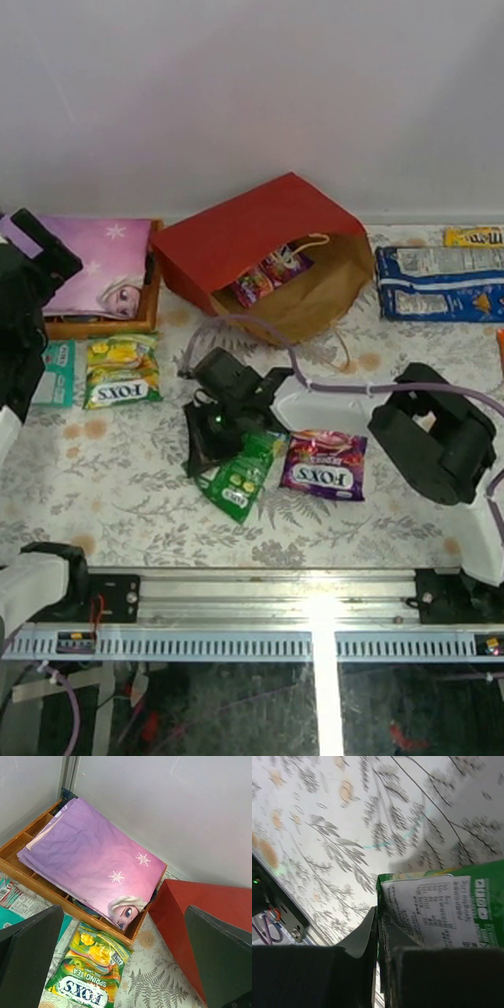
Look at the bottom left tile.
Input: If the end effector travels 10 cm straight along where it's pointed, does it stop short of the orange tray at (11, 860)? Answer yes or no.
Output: yes
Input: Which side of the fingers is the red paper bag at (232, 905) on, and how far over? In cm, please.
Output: Something like 25.7 cm right.
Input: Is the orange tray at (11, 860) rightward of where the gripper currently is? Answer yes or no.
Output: no
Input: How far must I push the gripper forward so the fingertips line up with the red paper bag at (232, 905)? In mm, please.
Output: 194 mm forward.
